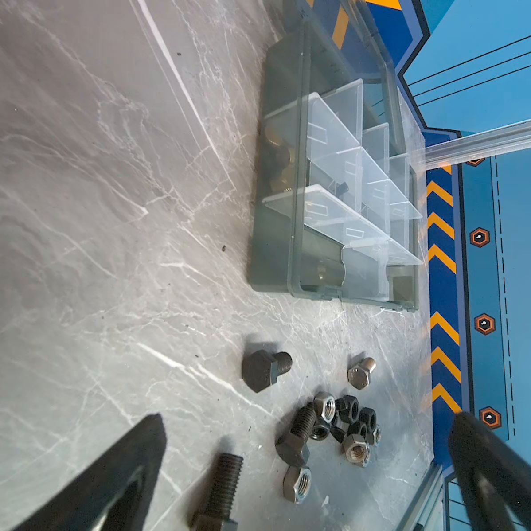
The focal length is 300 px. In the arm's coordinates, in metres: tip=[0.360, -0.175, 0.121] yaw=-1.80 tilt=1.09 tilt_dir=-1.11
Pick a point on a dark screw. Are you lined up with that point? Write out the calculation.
Dark screw: pixel (291, 446)
Going straight down, the gripper lands at: (131, 384)
Gap right in the image ≈ 0.116 m
Gap up in the image ≈ -0.065 m
Image right, in the arm's axes = (cos(yaw), sin(yaw)) = (cos(-1.80), sin(-1.80)) = (-0.227, -0.974)
Image up, in the arm's axes = (-sin(yaw), cos(yaw)) = (0.974, -0.227)
Move = gap right × image right + gap up × image up = 0.116 × (-0.227, -0.974) + (-0.065) × (0.974, -0.227) = (-0.090, -0.098) m
Target = tip + move = (0.360, -0.175) + (-0.090, -0.098) = (0.270, -0.273) m
Distance to move = √((-0.090)² + (-0.098)²) = 0.133 m
Lined up (within 0.02 m)? 0.133 ≥ 0.02, so no
